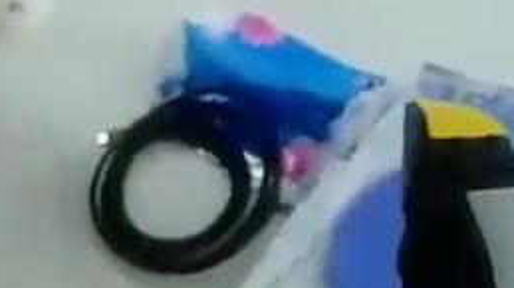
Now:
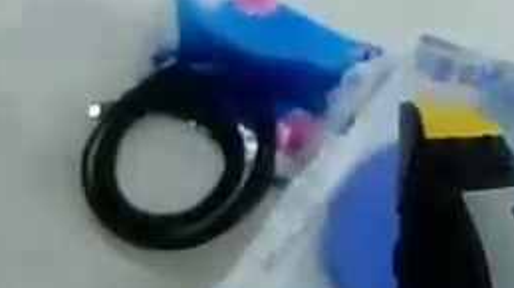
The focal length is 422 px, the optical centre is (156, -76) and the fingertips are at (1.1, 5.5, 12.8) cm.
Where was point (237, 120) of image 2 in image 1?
[243, 148]
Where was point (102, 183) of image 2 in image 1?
[109, 209]
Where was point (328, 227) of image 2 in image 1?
[333, 251]
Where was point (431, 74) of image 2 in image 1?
[435, 97]
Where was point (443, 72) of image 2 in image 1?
[446, 96]
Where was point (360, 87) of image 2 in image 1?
[363, 115]
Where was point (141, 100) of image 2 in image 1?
[149, 128]
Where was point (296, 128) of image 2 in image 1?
[301, 155]
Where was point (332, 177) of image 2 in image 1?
[335, 204]
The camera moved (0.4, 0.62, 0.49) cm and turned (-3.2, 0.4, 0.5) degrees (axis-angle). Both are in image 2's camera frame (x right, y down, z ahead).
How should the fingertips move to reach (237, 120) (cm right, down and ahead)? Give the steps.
In image 1: (243, 148)
Lens distortion: too large to triangulate
Estimated depth ≈ 21.4 cm
Right of the camera ≈ 4.5 cm
Down from the camera ≈ 10.9 cm
From the fingertips = (right, down, depth) - fingertips = (4.5, 10.9, 21.4) - (1.1, 5.5, 12.8) = (3.4, 5.4, 8.6) cm
Between the fingers? no
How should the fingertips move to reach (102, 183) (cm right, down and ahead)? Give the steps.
In image 1: (109, 209)
Lens distortion: too large to triangulate
Estimated depth ≈ 20.0 cm
Right of the camera ≈ -3.0 cm
Down from the camera ≈ 14.3 cm
From the fingertips = (right, down, depth) - fingertips = (-3.0, 14.3, 20.0) - (1.1, 5.5, 12.8) = (-4.1, 8.8, 7.2) cm
Between the fingers? no
